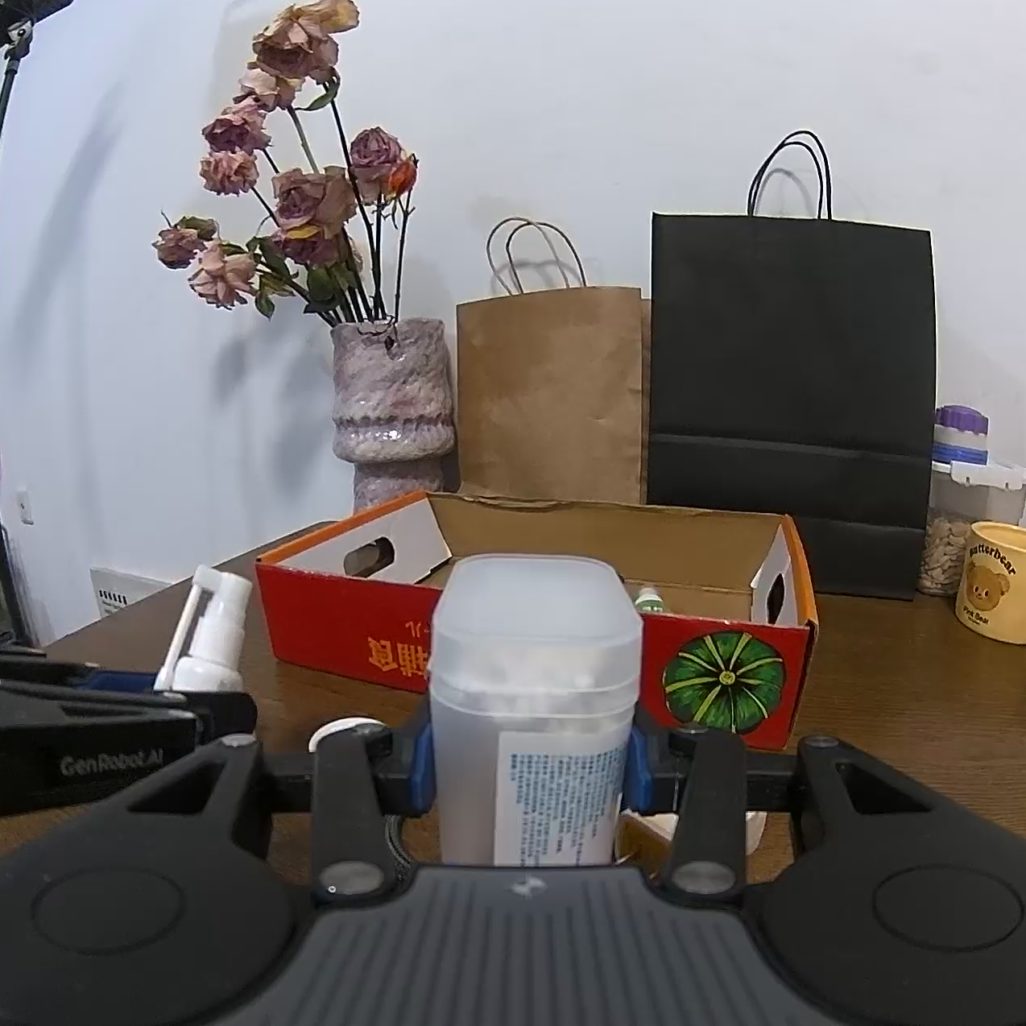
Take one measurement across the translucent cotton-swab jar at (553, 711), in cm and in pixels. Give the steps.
Physical size: about 3.6 cm
Edge pixels: (431, 707), (633, 714)
Size in pixels = sqrt((633 - 431)^2 + (714 - 707)^2) = 202 px
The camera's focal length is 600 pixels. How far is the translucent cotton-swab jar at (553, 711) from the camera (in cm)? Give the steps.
Depth = focal length * physical size / size in pixels = 600 * 3.6 / 202 = 10.7 cm
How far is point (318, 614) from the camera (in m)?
0.351
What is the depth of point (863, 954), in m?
0.040
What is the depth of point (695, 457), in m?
0.502
